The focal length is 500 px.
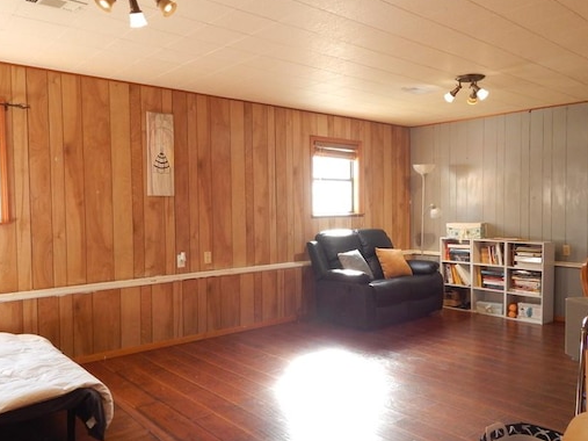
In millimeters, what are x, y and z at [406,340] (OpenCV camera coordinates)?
(1047, 1117, 4604)

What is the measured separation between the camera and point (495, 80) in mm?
4221

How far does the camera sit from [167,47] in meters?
3.36

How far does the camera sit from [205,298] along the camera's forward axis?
4.81 metres

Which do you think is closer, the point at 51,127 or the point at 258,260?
the point at 51,127

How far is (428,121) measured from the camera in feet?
20.9

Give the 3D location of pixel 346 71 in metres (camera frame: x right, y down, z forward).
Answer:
(0.42, -1.18, 3.96)

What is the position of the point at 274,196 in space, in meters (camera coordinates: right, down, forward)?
(-0.21, -0.25, 5.37)

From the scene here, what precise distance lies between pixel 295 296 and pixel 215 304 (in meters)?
1.04

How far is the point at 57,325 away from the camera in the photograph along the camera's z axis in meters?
3.96

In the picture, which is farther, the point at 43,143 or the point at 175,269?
the point at 175,269

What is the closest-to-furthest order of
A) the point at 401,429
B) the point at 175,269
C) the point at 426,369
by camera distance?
the point at 401,429, the point at 426,369, the point at 175,269

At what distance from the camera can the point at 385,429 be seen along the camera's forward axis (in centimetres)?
279

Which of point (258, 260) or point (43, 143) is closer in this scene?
point (43, 143)

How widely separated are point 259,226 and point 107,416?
283cm

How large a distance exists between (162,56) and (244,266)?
2277 millimetres

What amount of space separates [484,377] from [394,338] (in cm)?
117

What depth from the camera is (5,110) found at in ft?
12.2

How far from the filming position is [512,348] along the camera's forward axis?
4.31 metres

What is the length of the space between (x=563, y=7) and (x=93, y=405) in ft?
10.7

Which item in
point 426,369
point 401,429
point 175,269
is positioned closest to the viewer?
point 401,429

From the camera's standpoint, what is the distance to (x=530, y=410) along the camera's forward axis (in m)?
3.01

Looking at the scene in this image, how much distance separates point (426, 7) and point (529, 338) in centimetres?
336
